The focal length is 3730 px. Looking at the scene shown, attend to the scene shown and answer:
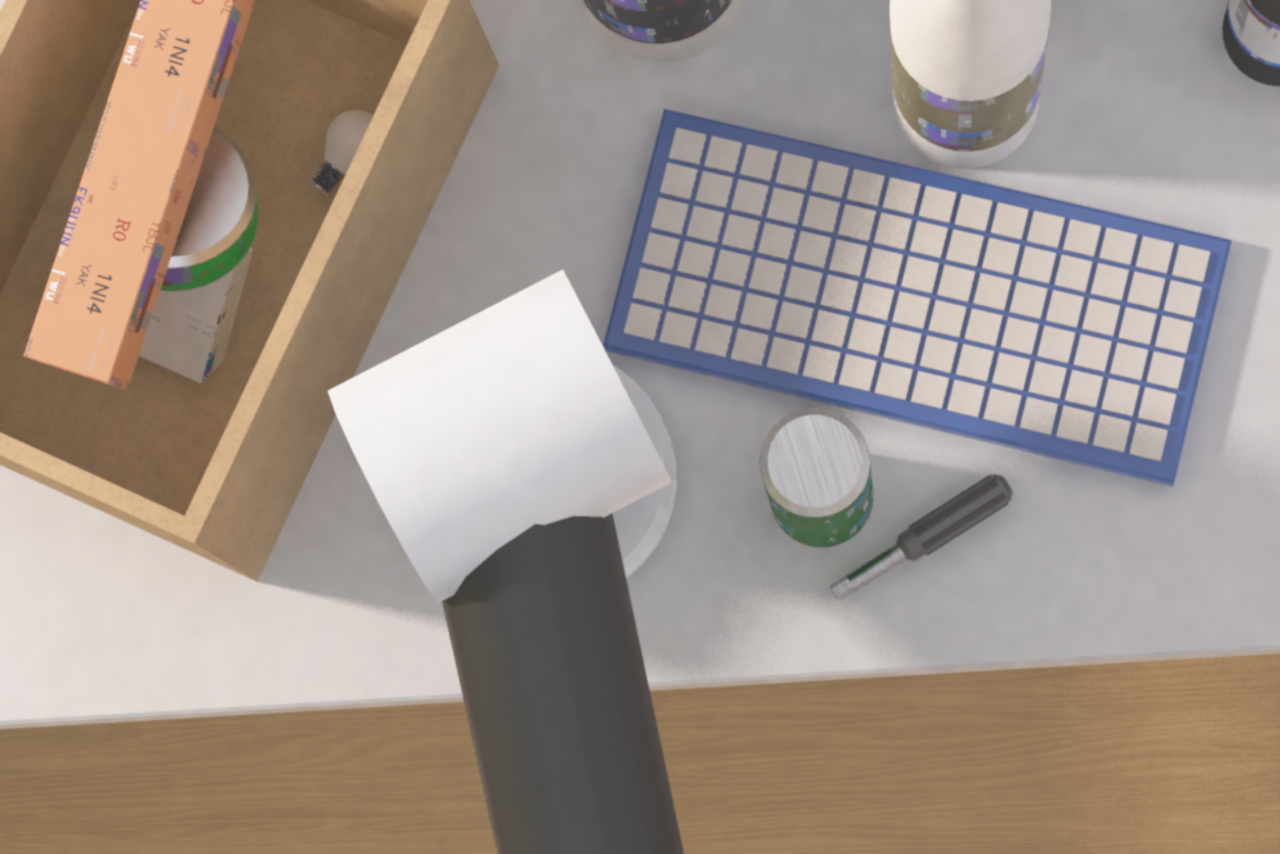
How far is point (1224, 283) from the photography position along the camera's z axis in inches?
75.71

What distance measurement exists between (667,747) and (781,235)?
77.7 cm

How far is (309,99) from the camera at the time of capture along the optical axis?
1.97m

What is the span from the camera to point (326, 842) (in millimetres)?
2639

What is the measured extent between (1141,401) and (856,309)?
153 mm

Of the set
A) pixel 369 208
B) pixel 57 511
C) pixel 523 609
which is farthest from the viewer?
pixel 57 511

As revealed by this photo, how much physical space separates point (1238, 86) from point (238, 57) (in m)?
0.53

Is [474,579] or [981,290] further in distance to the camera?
[981,290]

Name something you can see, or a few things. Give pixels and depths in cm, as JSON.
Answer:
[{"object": "bulb", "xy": [341, 148], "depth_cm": 193.6}, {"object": "keyboard", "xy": [918, 296], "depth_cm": 191.7}]

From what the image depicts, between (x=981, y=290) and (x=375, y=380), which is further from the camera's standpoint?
(x=981, y=290)

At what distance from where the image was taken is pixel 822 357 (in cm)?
191.6

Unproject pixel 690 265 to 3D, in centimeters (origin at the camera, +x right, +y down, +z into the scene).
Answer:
(2.6, -8.3, 192.8)

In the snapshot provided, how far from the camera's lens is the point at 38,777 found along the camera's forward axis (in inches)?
104.78

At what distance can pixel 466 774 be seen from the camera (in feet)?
8.66

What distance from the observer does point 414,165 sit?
1877 millimetres

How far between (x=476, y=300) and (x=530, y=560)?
487 mm

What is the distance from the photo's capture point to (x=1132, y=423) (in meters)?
1.90

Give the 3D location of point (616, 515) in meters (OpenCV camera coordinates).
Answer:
(-0.012, 0.045, 1.893)
